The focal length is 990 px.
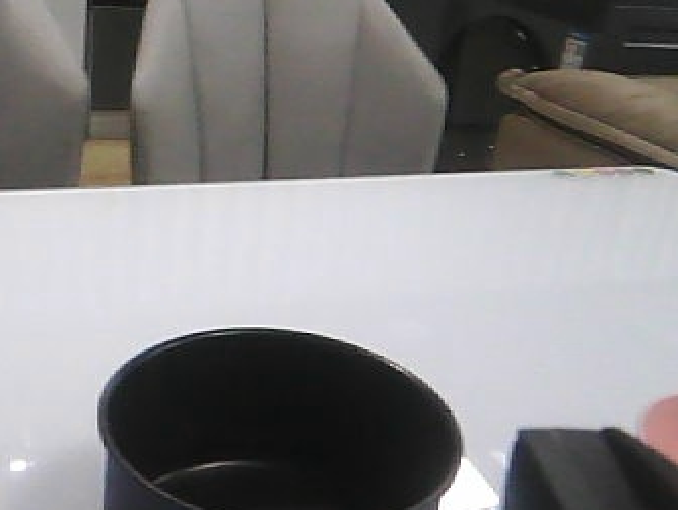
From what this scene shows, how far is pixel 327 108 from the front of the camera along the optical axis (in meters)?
1.51

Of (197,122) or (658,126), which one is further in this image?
(658,126)

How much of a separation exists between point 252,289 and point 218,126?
70.3cm

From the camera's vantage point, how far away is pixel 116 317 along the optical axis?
718mm

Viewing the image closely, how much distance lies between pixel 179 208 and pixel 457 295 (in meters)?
0.28

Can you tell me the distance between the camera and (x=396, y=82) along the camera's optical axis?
1.48 m

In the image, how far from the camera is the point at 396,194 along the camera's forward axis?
105.0 centimetres

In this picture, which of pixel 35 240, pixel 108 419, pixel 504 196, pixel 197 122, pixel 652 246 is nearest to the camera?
pixel 108 419

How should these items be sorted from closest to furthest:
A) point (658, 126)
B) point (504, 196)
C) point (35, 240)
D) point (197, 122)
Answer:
point (35, 240), point (504, 196), point (197, 122), point (658, 126)

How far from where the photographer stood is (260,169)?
1.51m

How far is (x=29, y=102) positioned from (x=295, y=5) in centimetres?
43.2

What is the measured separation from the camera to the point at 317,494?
0.55 meters

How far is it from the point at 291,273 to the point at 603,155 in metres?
1.17

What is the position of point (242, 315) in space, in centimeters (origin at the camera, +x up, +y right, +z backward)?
(-4.6, -7.3, -74.9)

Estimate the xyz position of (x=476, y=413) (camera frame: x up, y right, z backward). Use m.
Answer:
(-0.103, 0.088, -0.665)

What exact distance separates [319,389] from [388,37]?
1.03m

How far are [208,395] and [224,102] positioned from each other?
3.154ft

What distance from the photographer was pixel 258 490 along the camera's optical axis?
0.55m

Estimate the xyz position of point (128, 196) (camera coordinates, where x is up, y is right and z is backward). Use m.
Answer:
(0.057, -0.203, -0.948)

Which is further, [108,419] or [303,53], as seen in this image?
[303,53]

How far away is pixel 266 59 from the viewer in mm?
1490

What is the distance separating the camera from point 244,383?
54.5 cm
